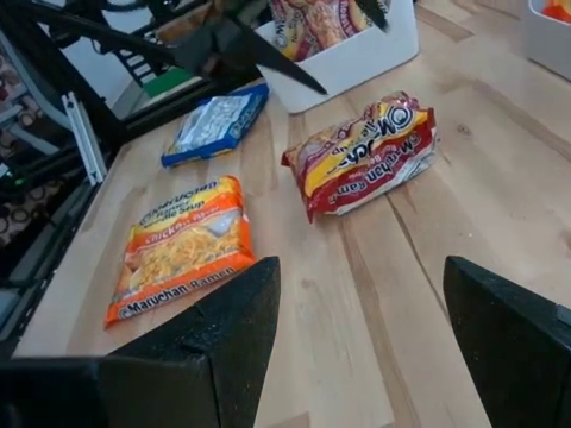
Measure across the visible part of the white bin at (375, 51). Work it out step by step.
True span: about 17.6 cm
Edges: (275, 92), (414, 22)
Span in pixels = sqrt((414 - 275)^2 + (92 - 22)^2) = 156 px
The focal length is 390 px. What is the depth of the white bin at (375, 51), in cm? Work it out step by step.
Depth = focal length * true span / span in pixels = 390 * 17.6 / 156 = 44.0 cm
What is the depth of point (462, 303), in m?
0.094
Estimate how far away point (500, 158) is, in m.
0.286
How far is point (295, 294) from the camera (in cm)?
26.9
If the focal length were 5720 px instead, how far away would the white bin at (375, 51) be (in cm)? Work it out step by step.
Depth = focal length * true span / span in pixels = 5720 * 17.6 / 156 = 645.3 cm
